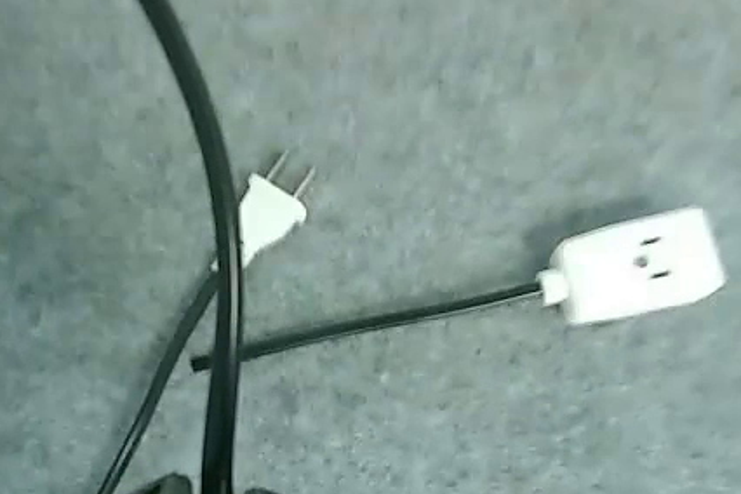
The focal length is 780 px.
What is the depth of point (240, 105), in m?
0.306
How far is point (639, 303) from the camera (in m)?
0.262
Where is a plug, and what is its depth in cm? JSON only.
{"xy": [658, 261], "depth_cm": 26.0}
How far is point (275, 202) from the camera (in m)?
0.287
